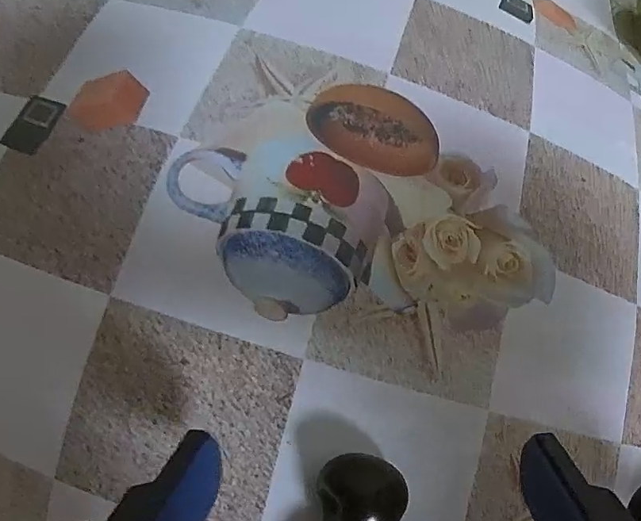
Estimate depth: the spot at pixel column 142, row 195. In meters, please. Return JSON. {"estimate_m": 0.160}
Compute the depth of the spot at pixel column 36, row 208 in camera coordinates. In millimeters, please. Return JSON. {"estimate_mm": 152}
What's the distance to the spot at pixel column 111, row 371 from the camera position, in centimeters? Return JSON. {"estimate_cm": 14.0}
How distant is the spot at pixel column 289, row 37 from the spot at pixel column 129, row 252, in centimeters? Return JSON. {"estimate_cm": 11.2}
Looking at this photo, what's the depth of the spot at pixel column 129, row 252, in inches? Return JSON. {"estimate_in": 6.0}
